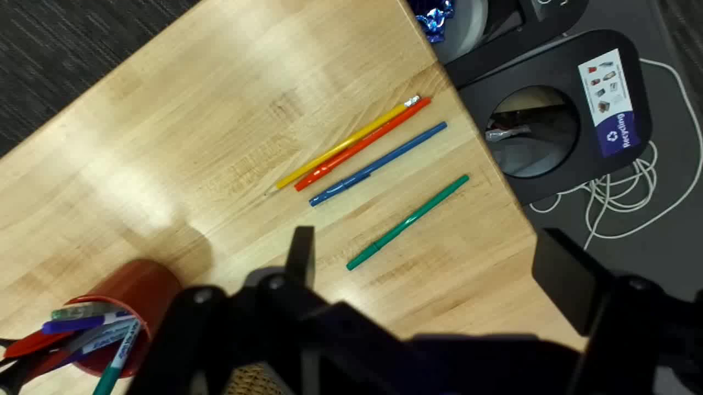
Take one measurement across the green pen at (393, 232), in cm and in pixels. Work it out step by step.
Physical size ≈ 15.4 cm
Edge pixels: (347, 268), (468, 176)
Size in the image = √((468 − 347)² + (268 − 176)²) = 152 px
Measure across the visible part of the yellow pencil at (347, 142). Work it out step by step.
Physical size ≈ 17.5 cm
Edge pixels: (266, 194), (419, 96)
Size in the image = √((419 − 266)² + (194 − 96)²) = 182 px
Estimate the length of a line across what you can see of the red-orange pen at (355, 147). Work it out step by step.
Physical size ≈ 15.4 cm
Edge pixels: (295, 188), (430, 98)
Size in the image = √((430 − 295)² + (188 − 98)²) = 162 px
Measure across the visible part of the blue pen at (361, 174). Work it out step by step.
Physical size ≈ 15.2 cm
Edge pixels: (310, 204), (447, 124)
Size in the image = √((447 − 310)² + (204 − 124)²) = 159 px
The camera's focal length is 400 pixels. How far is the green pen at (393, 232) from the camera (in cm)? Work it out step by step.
Depth = focal length × physical size / size in the image = 400 × 15.4 / 152 = 40.5 cm
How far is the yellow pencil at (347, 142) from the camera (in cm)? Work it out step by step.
Depth = focal length × physical size / size in the image = 400 × 17.5 / 182 = 38.5 cm
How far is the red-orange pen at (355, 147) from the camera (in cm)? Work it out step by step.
Depth = focal length × physical size / size in the image = 400 × 15.4 / 162 = 38.0 cm
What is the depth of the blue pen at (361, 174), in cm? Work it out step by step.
Depth = focal length × physical size / size in the image = 400 × 15.2 / 159 = 38.2 cm
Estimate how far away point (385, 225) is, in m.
0.412
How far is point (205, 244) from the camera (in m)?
0.427
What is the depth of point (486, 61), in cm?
83.1
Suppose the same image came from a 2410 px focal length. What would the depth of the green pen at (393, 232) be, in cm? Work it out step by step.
Depth = focal length × physical size / size in the image = 2410 × 15.4 / 152 = 244.2 cm
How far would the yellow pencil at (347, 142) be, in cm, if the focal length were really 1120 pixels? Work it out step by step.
Depth = focal length × physical size / size in the image = 1120 × 17.5 / 182 = 107.7 cm
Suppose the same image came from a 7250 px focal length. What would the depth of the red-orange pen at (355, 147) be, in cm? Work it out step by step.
Depth = focal length × physical size / size in the image = 7250 × 15.4 / 162 = 689.2 cm
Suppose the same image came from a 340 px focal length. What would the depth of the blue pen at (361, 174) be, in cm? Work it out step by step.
Depth = focal length × physical size / size in the image = 340 × 15.2 / 159 = 32.5 cm
